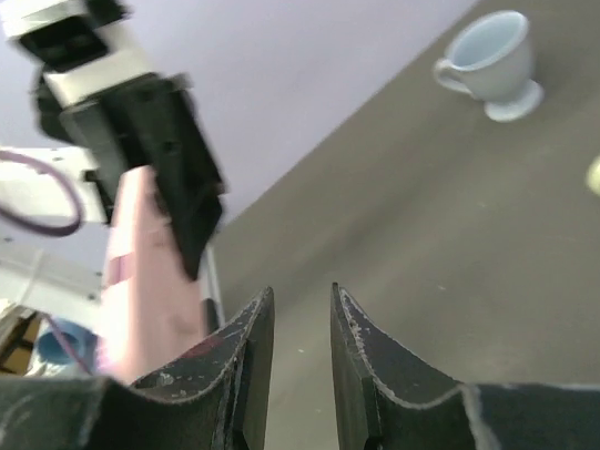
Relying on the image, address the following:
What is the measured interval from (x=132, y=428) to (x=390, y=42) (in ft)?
2.687

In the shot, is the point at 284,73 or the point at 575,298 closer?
the point at 575,298

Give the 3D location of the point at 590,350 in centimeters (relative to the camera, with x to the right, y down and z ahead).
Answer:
(22.8, 9.9, 32.8)

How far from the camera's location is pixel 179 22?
0.672 m

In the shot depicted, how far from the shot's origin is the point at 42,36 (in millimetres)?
240

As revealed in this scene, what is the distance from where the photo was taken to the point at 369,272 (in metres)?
0.526

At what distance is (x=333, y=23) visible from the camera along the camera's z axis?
28.52 inches

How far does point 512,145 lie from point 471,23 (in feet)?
0.989

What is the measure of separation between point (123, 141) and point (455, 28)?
630 millimetres

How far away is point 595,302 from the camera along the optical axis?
0.346 meters

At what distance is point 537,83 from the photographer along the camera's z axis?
0.523m

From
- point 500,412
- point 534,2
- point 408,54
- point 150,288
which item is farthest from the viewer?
point 408,54

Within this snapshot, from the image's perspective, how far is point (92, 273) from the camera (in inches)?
20.62

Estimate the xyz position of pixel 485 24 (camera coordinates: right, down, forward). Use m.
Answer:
(0.214, -0.231, 0.497)

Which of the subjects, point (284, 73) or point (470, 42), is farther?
point (284, 73)

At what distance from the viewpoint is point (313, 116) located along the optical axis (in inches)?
31.59

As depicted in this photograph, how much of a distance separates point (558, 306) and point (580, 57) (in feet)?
1.061

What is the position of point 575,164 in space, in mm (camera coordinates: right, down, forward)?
(278, -61, 429)

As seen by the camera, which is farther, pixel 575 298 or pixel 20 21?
pixel 575 298

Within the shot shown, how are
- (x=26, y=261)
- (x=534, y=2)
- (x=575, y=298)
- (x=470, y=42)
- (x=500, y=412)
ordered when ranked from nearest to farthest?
(x=500, y=412) < (x=575, y=298) < (x=26, y=261) < (x=470, y=42) < (x=534, y=2)

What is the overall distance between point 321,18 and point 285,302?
18.19 inches

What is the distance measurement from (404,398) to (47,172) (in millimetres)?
403

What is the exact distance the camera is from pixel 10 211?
1.290 feet
